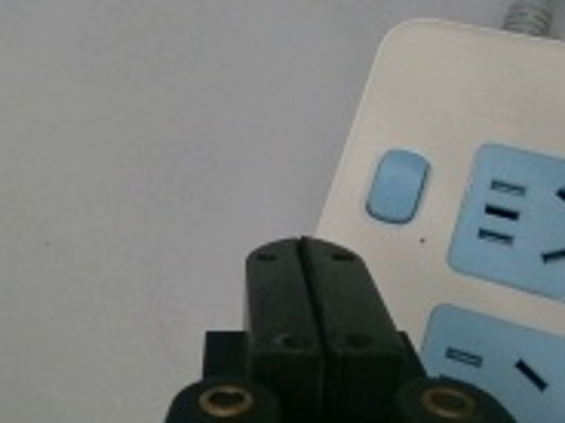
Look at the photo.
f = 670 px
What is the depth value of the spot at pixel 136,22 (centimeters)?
~23.2 cm
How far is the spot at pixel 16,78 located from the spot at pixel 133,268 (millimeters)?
~87 mm
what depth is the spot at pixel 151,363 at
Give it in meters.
~0.187 m
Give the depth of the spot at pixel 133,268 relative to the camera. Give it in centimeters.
~19.8 cm
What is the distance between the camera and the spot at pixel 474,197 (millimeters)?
~163 mm
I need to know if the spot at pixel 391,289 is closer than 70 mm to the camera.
no
